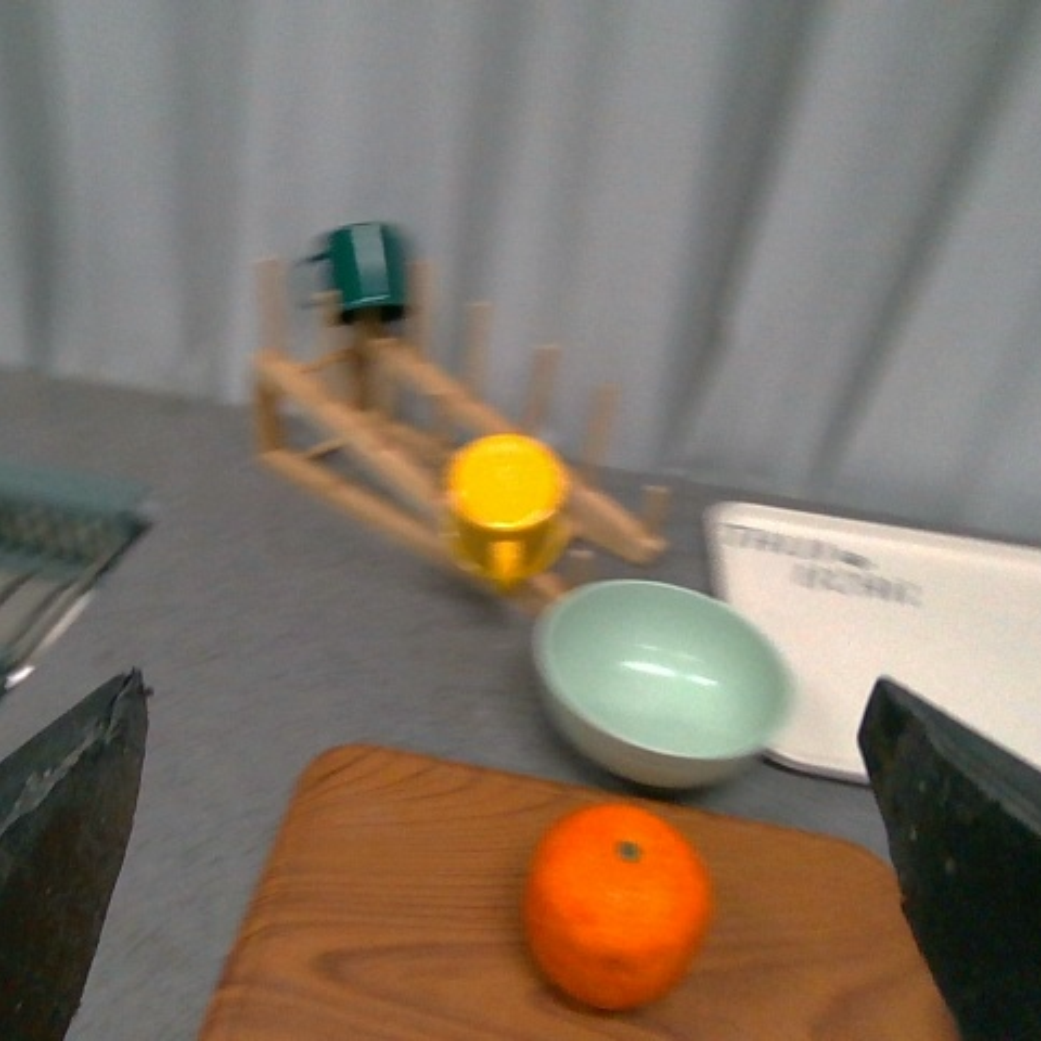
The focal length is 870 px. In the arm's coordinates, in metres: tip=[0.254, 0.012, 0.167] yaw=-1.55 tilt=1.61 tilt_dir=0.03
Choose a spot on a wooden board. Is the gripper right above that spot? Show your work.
Wooden board: at (382, 922)
Going straight down, the gripper lands: below the image
Offset right in the image ≈ -0.012 m
Offset up in the image ≈ 0.179 m
Image right, in the arm's axes = (cos(yaw), sin(yaw)) = (cos(-1.55), sin(-1.55)) = (0.021, -1.000)
Image up, in the arm's axes = (-sin(yaw), cos(yaw)) = (1.000, 0.021)
Move = offset right × image right + offset up × image up = -0.012 × (0.021, -1.000) + 0.179 × (1.000, 0.021) = (0.179, 0.016) m
New position = tip + move = (0.254, 0.012) + (0.179, 0.016) = (0.433, 0.028) m
Distance to move = √(0.179² + 0.016²) = 0.180 m
Lined up (within 0.02 m)? 0.180 ≥ 0.02, so no
